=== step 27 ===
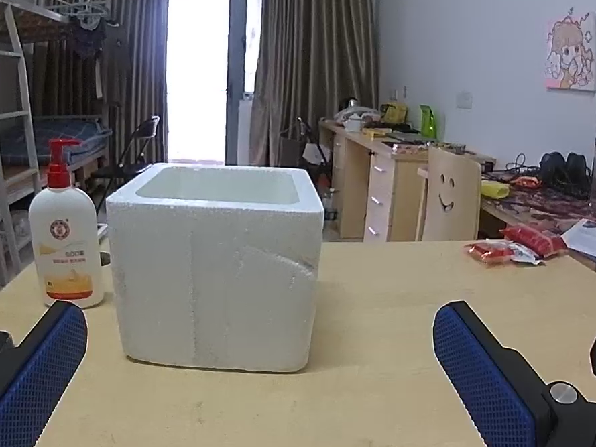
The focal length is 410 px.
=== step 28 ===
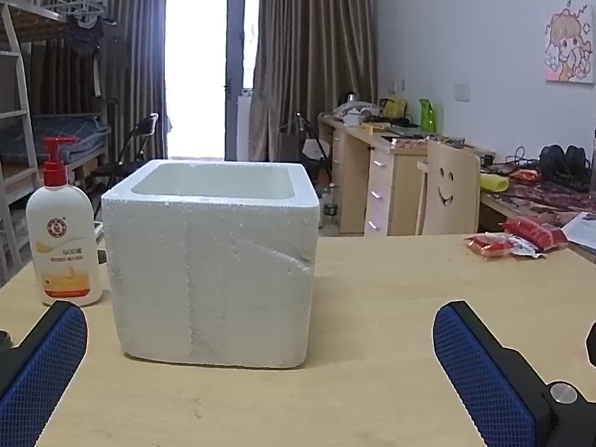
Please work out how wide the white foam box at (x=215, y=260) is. About 17.0 cm.
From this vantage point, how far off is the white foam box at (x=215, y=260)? About 31.7 cm.
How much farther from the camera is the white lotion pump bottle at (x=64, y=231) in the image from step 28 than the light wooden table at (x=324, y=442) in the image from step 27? 14.2 cm.
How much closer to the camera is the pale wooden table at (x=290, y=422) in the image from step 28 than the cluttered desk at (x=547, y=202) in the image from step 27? 67.5 cm.
